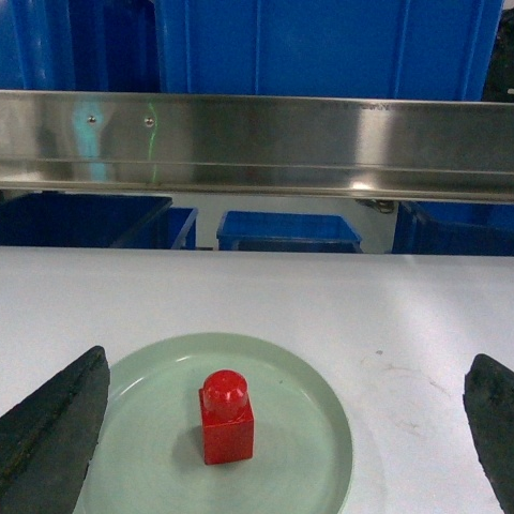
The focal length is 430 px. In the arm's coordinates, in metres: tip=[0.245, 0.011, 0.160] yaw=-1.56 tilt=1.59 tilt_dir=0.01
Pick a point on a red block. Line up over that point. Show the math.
Red block: pixel (225, 416)
Going straight down, the gripper lands: below the picture
Error right in the picture ≈ -0.020 m
Error up in the picture ≈ 0.098 m
Picture right, in the arm's axes = (cos(yaw), sin(yaw)) = (cos(-1.56), sin(-1.56)) = (0.011, -1.000)
Picture up, in the arm's axes = (-sin(yaw), cos(yaw)) = (1.000, 0.011)
Move = error right × picture right + error up × picture up = -0.020 × (0.011, -1.000) + 0.098 × (1.000, 0.011) = (0.098, 0.021) m
Target = tip + move = (0.245, 0.011) + (0.098, 0.021) = (0.343, 0.032) m
Distance to move = √(0.098² + 0.021²) = 0.100 m
Lined up to begin with (within 0.02 m)? 0.100 ≥ 0.02, so no
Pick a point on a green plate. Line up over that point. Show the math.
Green plate: pixel (311, 411)
Going straight down, the gripper lands: below the picture
Error right in the picture ≈ 0.038 m
Error up in the picture ≈ 0.138 m
Picture right, in the arm's axes = (cos(yaw), sin(yaw)) = (cos(-1.56), sin(-1.56)) = (0.011, -1.000)
Picture up, in the arm's axes = (-sin(yaw), cos(yaw)) = (1.000, 0.011)
Move = error right × picture right + error up × picture up = 0.038 × (0.011, -1.000) + 0.138 × (1.000, 0.011) = (0.138, -0.036) m
Target = tip + move = (0.245, 0.011) + (0.138, -0.036) = (0.383, -0.025) m
Distance to move = √(0.138² + (-0.036)²) = 0.143 m
Lined up to begin with (within 0.02 m)? 0.143 ≥ 0.02, so no
